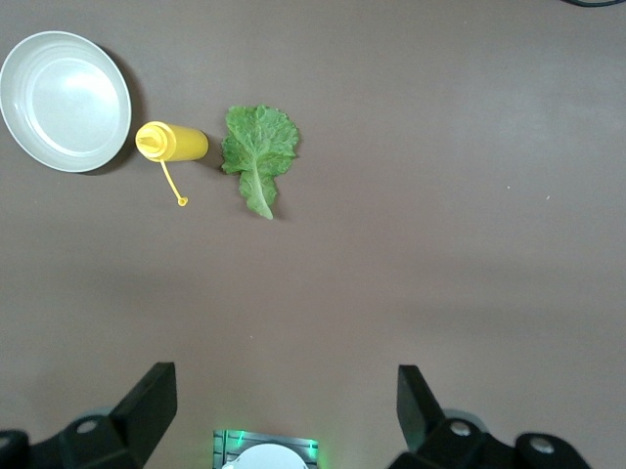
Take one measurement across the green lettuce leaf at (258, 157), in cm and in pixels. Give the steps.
Actual size: about 15.9 cm
Edges: (252, 210), (265, 105)
Size in pixels = sqrt((265 - 252)^2 + (210 - 105)^2) = 106 px
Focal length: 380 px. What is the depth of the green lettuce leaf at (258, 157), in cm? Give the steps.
Depth = focal length * actual size / size in pixels = 380 * 15.9 / 106 = 57.0 cm
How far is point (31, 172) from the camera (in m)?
0.611
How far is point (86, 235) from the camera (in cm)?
63.1
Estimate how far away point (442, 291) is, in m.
0.630
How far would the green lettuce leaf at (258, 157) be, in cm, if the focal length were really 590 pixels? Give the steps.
Depth = focal length * actual size / size in pixels = 590 * 15.9 / 106 = 88.5 cm
